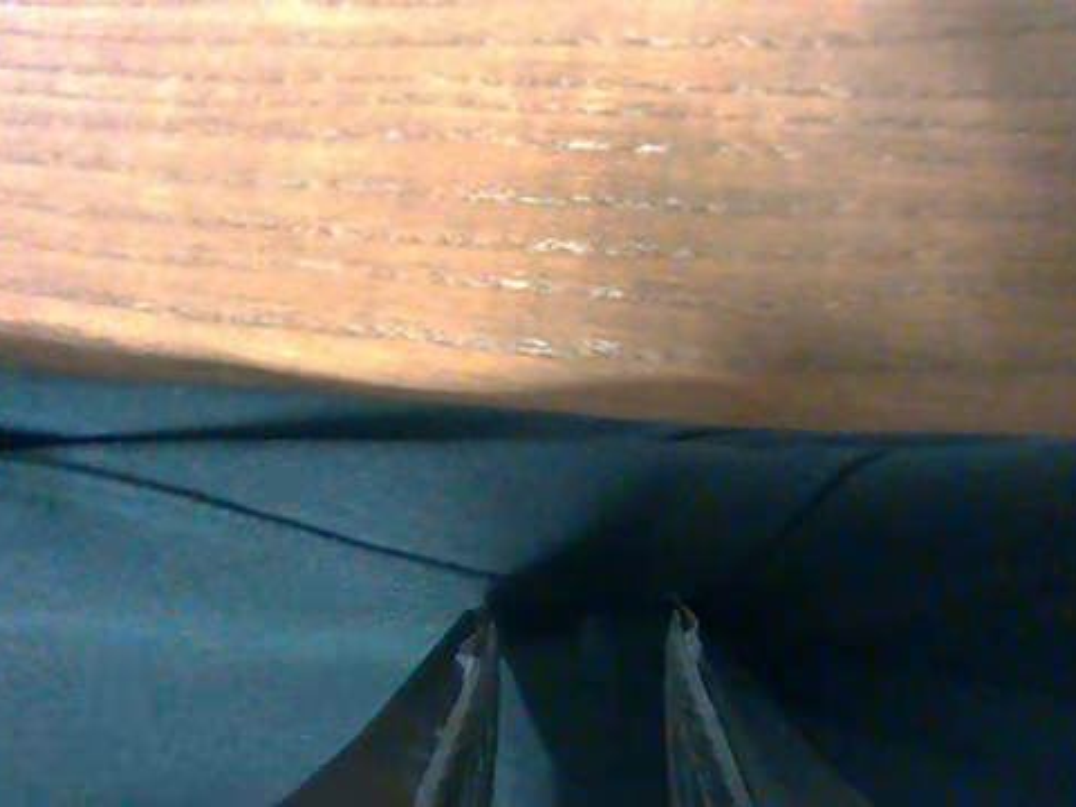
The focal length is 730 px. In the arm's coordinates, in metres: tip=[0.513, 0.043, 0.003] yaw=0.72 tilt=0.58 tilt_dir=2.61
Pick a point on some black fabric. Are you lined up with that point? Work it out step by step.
Black fabric: at (187, 561)
Where the gripper would land: (593, 651)
Offset right in the picture ≈ -0.068 m
Offset up in the picture ≈ 0.010 m
Picture right, in the arm's axes = (cos(yaw), sin(yaw)) = (cos(0.72), sin(0.72)) = (0.752, 0.659)
Picture up, in the arm's axes = (-sin(yaw), cos(yaw)) = (-0.659, 0.752)
Move = offset right × picture right + offset up × picture up = -0.068 × (0.752, 0.659) + 0.010 × (-0.659, 0.752) = (-0.058, -0.037) m
Goal = tip + move = (0.513, 0.043) + (-0.058, -0.037) = (0.455, 0.006) m
Length of the move = √((-0.058)² + (-0.037)²) = 0.069 m
Lined up (within 0.02 m)? 0.069 ≥ 0.02, so no
